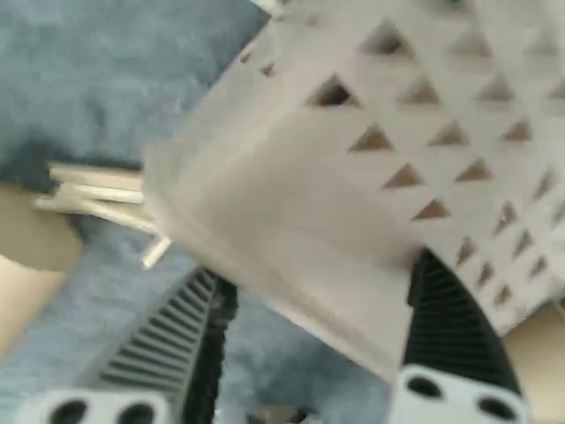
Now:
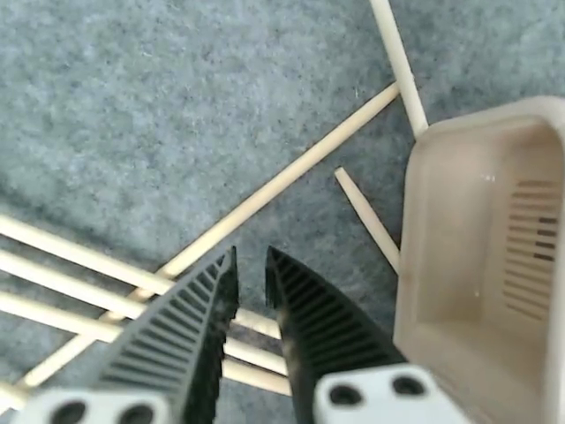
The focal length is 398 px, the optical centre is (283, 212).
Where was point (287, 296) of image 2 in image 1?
on the gripper
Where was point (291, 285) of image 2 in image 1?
on the gripper
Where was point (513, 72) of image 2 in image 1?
out of view
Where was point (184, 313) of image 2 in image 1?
on the gripper
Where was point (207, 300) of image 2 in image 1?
on the gripper
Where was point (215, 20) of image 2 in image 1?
out of view
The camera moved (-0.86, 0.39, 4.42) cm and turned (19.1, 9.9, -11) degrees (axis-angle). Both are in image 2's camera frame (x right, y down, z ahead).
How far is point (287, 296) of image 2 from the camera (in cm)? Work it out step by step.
In image 1: it moves with the camera, so can't triangulate
Depth by eye ≈ 10.5 cm
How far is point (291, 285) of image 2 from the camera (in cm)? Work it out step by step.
In image 1: it moves with the camera, so can't triangulate
Depth by eye ≈ 10.9 cm
